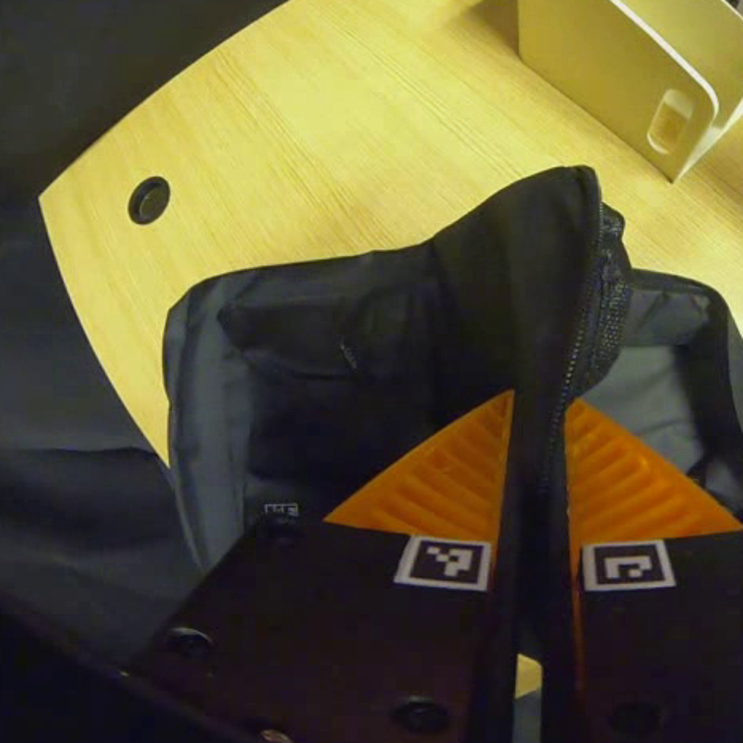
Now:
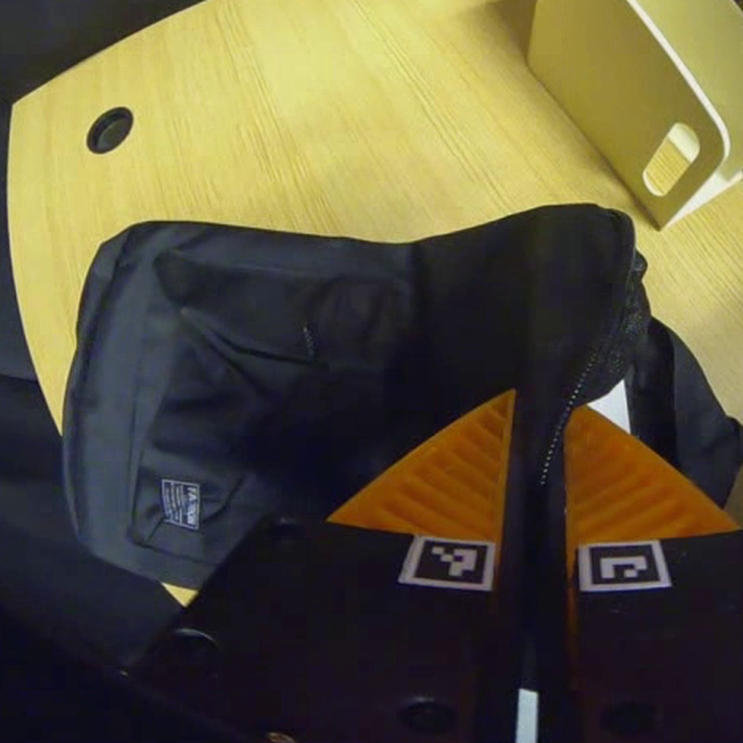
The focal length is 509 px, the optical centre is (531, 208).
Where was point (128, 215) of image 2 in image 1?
[193, 274]
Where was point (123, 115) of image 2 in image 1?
[157, 183]
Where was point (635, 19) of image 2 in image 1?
[612, 10]
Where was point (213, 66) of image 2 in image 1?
[230, 117]
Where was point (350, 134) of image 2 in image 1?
[380, 154]
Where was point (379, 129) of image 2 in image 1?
[405, 144]
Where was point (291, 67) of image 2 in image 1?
[306, 104]
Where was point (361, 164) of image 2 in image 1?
[399, 179]
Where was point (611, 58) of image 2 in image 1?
[597, 44]
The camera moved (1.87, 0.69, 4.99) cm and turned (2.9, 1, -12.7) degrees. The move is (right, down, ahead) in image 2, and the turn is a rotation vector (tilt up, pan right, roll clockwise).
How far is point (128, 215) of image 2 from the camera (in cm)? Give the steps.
Match in image 1: (193, 274)
Lens distortion: too large to triangulate
Depth by eye ≈ 35.0 cm
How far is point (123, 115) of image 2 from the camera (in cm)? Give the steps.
Match in image 1: (157, 183)
Lens distortion: too large to triangulate
Depth by eye ≈ 39.4 cm
